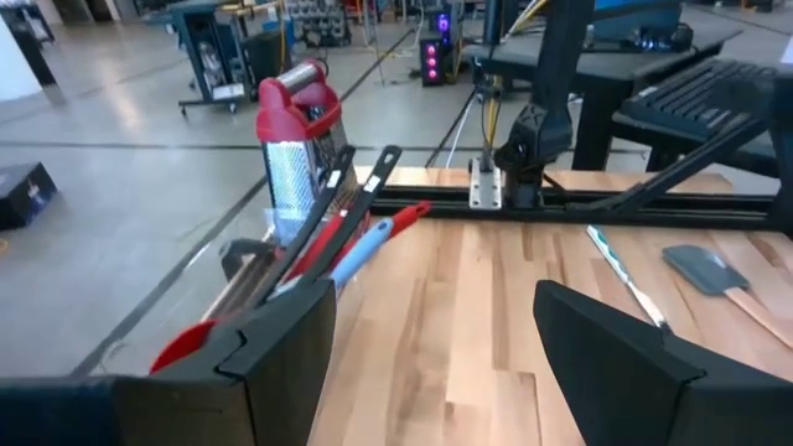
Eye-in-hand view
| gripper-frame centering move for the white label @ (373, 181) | 4 cm left; 6 cm down. |
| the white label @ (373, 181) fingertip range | 38 cm. |
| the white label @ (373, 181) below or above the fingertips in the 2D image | Above. |
